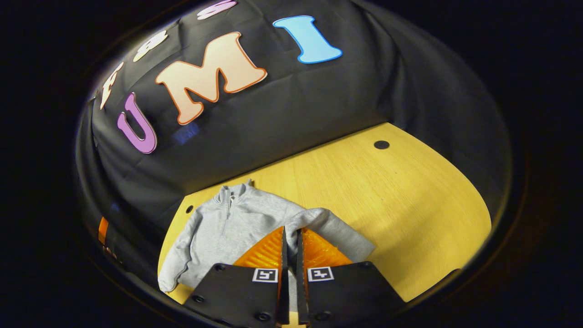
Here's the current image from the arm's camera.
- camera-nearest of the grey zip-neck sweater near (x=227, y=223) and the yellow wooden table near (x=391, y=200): the yellow wooden table
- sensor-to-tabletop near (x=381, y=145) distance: 44.0 centimeters
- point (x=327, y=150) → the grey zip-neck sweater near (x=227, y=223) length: 45.3 centimeters
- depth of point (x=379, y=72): 39.0 centimeters
